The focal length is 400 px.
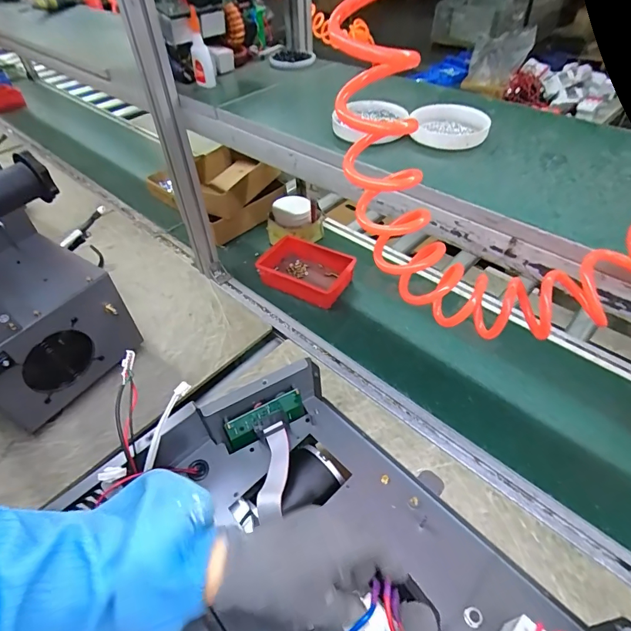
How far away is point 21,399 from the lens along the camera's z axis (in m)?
0.615

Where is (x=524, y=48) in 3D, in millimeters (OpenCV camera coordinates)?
(842, -1075, 1638)

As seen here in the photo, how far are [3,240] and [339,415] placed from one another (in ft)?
2.194

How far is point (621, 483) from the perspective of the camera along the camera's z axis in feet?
1.989

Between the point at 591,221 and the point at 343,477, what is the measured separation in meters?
0.388

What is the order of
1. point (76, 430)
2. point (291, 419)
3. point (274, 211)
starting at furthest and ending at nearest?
point (274, 211), point (76, 430), point (291, 419)

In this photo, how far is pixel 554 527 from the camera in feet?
1.926

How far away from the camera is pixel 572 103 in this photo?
1.503 m

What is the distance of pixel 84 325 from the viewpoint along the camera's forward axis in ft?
2.192

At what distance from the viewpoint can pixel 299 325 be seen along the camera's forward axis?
0.860 meters

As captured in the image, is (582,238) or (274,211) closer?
(582,238)

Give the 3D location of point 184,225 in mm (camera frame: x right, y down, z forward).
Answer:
(-368, -252, 1129)

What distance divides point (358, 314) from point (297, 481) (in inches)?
17.40

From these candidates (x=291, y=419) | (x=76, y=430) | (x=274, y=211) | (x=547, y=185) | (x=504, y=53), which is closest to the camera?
(x=547, y=185)

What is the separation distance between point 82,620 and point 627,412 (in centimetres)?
82.4

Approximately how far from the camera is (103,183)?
140.7 cm

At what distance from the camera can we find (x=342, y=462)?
19.53 inches

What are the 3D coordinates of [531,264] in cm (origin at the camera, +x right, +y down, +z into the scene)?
(22.7, -5.4, 43.0)

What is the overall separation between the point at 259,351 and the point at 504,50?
1694 millimetres

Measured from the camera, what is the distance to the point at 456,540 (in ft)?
1.418

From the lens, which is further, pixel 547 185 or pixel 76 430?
pixel 76 430

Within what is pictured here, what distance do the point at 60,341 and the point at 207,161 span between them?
72.1cm

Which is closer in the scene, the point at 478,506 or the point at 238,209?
the point at 478,506
